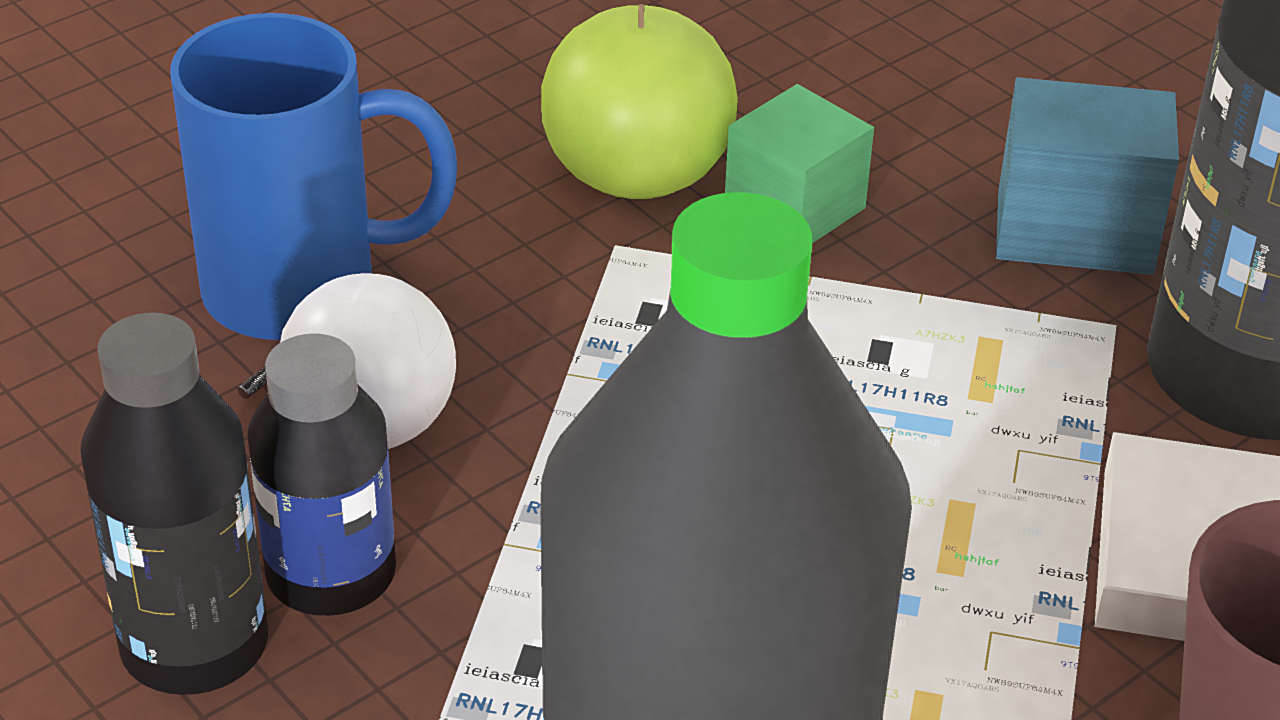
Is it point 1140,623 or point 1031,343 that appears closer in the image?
point 1140,623

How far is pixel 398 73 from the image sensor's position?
1.081 m

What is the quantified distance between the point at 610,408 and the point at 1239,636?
1.107 feet

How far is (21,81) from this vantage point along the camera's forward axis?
1.070 m

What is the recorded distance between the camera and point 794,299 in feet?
1.654

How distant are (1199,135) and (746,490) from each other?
0.410 m

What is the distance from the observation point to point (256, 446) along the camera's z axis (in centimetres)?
79.6

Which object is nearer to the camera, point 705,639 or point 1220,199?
point 705,639

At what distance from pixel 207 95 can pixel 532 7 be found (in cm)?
23.8

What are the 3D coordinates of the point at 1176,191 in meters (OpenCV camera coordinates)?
(0.234, -0.074, 1.027)

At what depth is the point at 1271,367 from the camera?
888 mm

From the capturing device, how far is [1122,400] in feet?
3.040

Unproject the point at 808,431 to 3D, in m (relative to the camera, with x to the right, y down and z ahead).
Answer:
(0.037, 0.016, 0.519)

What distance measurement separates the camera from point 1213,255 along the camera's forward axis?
87.4 centimetres

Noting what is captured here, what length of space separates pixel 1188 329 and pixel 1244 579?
6.10 inches

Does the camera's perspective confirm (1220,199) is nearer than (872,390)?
Yes

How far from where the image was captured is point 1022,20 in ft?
3.685
